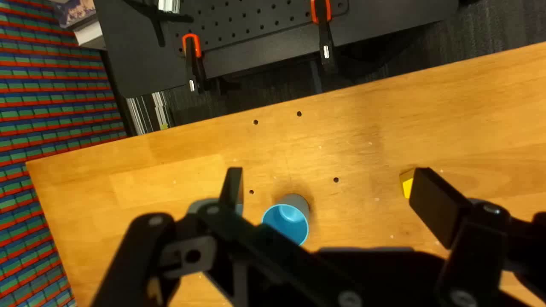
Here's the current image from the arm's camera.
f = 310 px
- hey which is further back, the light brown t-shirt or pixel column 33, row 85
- not in view
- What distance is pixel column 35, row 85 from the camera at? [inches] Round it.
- 41 in
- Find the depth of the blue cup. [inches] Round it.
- 23 in
